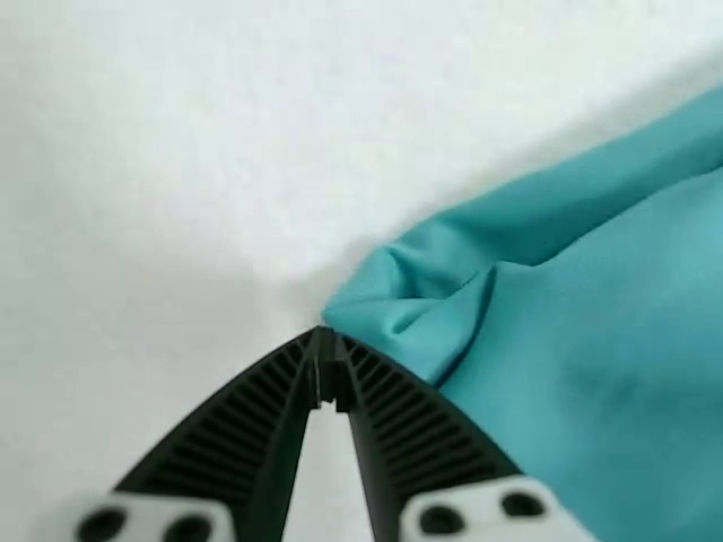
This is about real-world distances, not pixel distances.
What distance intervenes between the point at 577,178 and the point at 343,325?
0.081 meters

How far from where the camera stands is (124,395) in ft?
0.558

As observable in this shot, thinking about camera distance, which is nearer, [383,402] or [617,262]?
[383,402]

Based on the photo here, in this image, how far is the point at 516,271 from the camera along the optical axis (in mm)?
148

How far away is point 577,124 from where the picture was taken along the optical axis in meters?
0.151

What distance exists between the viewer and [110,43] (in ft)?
0.494

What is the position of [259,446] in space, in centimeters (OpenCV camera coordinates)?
(-1.8, 3.1, 9.1)

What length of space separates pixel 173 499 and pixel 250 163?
10.5 centimetres

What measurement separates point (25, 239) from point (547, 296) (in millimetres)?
162

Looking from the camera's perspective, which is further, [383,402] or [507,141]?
[507,141]

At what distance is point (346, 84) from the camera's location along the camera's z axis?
152mm

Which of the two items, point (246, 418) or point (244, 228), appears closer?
point (246, 418)

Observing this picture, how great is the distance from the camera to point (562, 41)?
14.7cm

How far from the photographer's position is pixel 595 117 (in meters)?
0.151

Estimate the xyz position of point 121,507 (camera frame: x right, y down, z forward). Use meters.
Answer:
(-0.034, 0.034, 0.072)

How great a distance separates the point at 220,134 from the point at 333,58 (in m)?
0.041

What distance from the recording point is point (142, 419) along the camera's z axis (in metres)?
0.171

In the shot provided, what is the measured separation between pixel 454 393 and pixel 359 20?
112mm

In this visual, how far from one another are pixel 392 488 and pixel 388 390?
0.024 meters

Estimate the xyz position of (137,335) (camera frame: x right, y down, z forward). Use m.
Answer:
(-0.073, 0.022, 0.167)

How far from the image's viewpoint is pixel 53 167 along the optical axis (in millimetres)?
160
